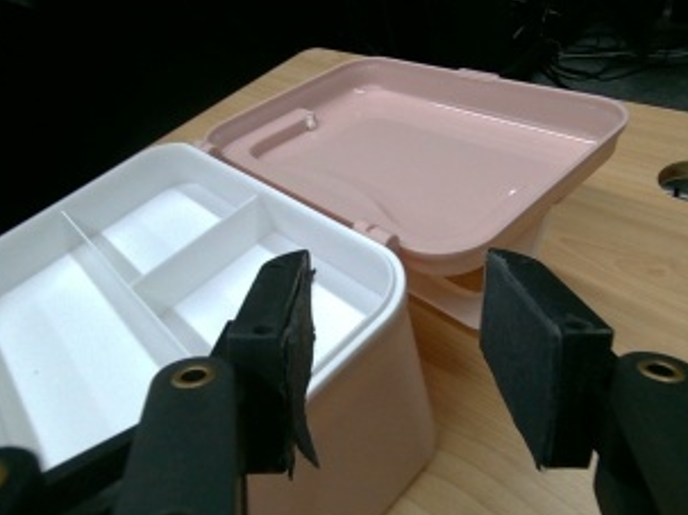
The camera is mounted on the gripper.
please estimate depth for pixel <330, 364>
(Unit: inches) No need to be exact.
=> About 6 inches
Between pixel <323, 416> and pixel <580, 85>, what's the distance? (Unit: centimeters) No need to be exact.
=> About 181 centimeters
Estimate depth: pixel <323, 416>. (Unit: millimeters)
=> About 169 millimeters
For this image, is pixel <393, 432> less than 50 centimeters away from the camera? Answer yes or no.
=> Yes
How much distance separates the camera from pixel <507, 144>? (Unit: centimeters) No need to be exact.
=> About 29 centimeters
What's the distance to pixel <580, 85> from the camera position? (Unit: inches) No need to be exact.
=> About 65 inches
